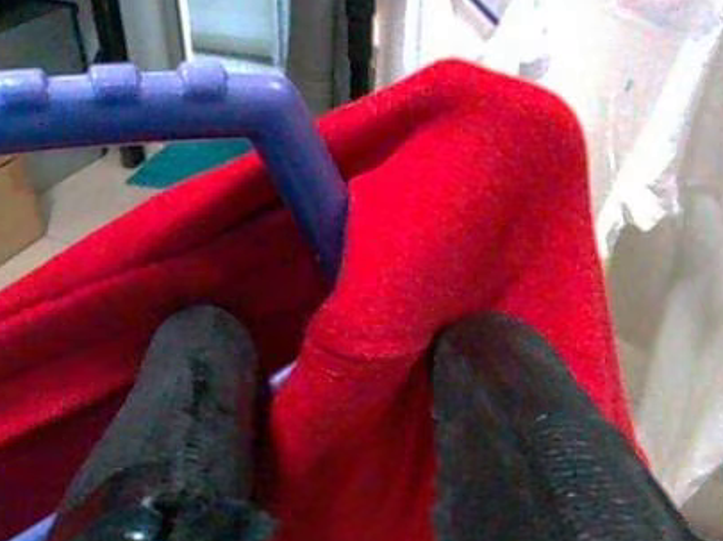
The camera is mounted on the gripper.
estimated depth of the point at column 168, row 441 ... 6.4 cm
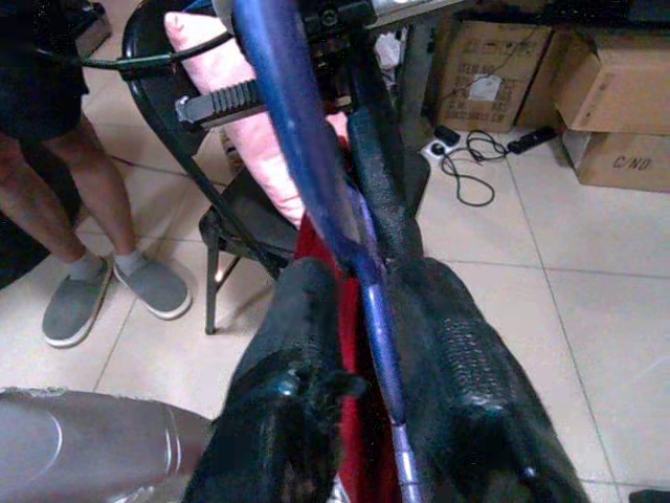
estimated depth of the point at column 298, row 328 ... 7.1 cm
